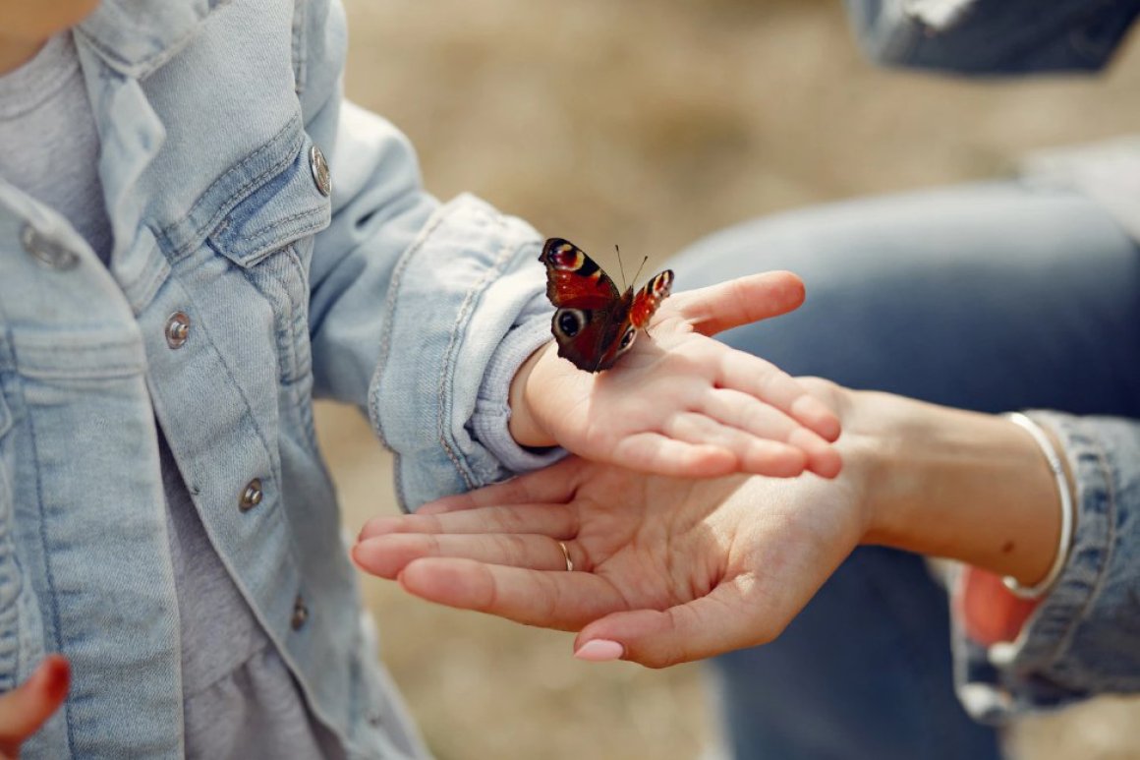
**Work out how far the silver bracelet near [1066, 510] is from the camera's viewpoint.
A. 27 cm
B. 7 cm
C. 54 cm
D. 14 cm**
C

